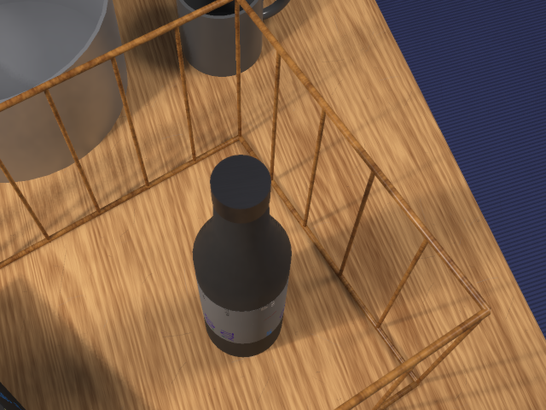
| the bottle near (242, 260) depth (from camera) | 40.2 cm |
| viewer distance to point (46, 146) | 57.7 cm |
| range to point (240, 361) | 55.0 cm |
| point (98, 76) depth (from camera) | 56.7 cm |
